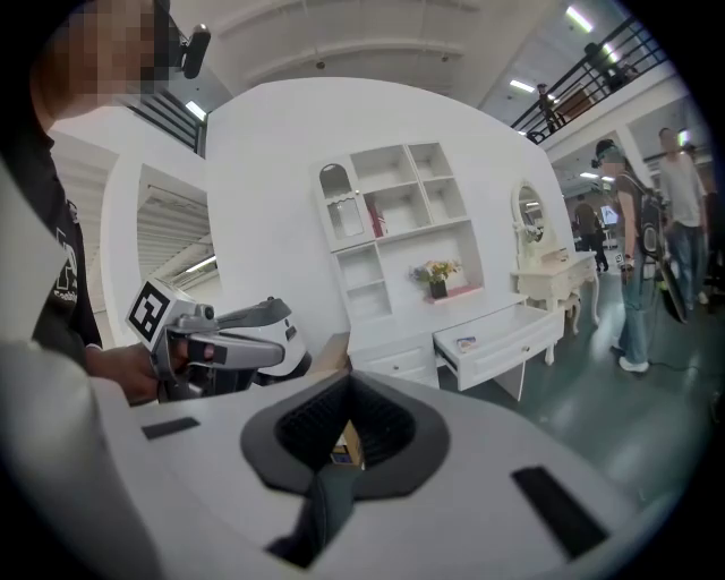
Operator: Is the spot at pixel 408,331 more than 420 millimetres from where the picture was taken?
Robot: Yes
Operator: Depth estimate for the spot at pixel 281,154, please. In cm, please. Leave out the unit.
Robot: 122.9
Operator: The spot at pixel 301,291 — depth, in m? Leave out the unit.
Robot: 1.344
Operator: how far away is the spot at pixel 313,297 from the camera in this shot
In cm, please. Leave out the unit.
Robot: 134.3
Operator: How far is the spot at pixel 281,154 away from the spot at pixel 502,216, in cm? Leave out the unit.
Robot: 207.9
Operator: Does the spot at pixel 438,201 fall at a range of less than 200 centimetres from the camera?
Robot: Yes
